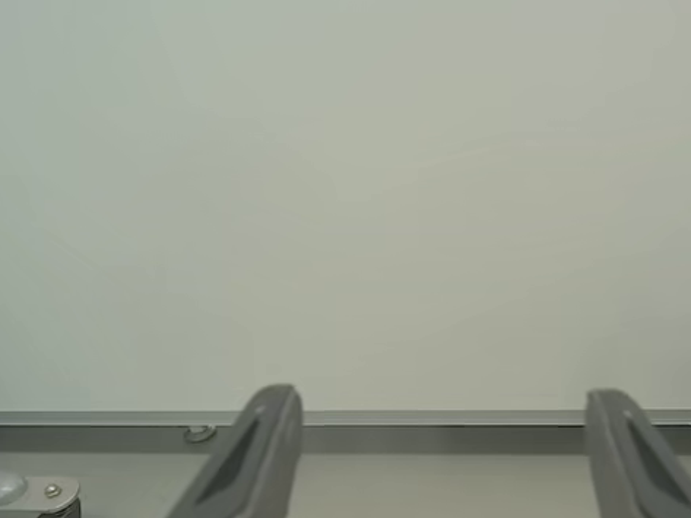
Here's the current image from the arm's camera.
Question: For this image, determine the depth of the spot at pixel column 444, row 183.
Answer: 25.1in

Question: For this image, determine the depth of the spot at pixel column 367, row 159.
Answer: 25.3in

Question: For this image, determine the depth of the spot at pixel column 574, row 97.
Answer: 23.1in

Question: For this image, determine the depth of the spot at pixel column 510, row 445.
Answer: 31.1in

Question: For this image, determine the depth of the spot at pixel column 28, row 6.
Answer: 25.0in

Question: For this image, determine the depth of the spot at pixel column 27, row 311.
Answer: 30.7in

